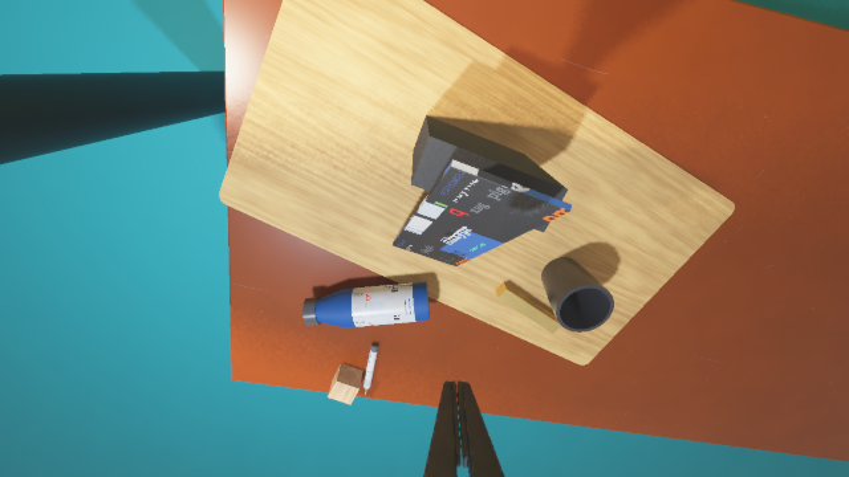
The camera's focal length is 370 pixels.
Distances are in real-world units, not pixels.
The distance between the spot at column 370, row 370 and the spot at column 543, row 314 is 22.3 centimetres.
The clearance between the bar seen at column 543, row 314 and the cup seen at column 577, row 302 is 2.1 centimetres.
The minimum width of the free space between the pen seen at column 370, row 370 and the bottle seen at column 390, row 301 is 5.0 centimetres.
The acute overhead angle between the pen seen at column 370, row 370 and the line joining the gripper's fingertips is 79°.
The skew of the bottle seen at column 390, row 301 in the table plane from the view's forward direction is 86°.
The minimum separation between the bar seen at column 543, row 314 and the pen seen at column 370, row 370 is 15.9 centimetres.
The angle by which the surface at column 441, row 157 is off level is 0°.
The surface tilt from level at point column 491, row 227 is 49°.
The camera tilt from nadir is 25°.
